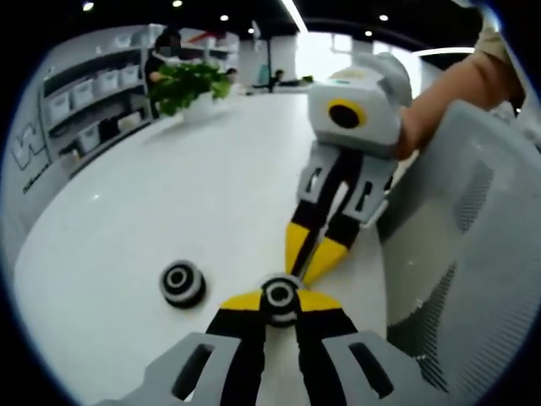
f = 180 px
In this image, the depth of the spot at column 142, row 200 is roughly 24.5 cm.
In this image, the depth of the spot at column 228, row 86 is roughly 59.6 cm.
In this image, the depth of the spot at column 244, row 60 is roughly 358.6 cm.
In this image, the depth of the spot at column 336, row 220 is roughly 13.4 cm.
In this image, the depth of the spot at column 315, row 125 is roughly 13.4 cm.
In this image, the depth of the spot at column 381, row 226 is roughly 21.3 cm.
